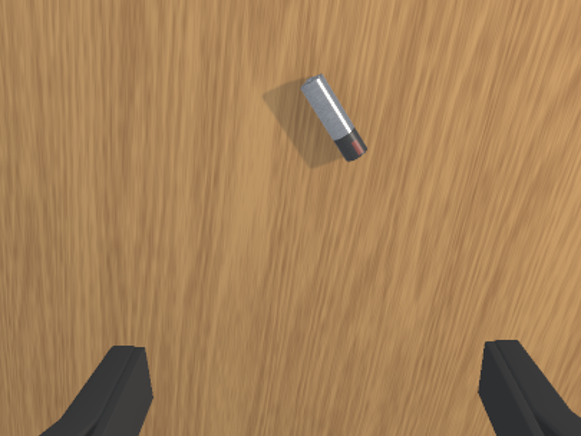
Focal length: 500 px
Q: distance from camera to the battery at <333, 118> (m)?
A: The depth is 0.267 m.
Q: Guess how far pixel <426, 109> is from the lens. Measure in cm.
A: It's roughly 27.8 cm from the lens.
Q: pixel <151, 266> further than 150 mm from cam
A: Yes
